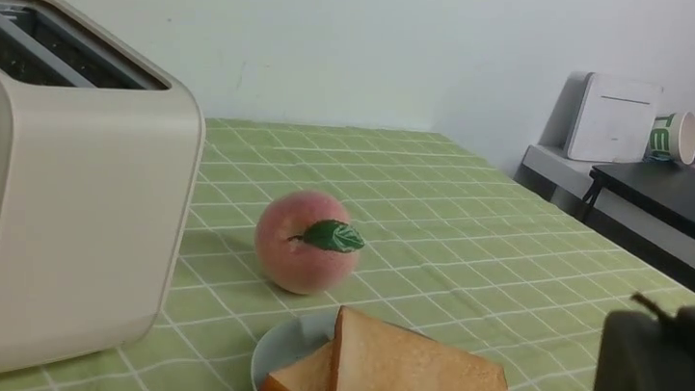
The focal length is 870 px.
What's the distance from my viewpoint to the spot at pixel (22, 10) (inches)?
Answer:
20.7 inches.
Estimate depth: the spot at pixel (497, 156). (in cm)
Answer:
138.9 centimeters.
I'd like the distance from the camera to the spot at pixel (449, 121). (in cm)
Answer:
125.4 centimeters.
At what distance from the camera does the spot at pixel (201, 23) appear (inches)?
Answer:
35.0 inches.
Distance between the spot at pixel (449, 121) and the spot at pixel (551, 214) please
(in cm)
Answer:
25.7 centimeters.
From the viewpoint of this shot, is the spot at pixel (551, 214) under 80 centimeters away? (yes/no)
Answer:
No.
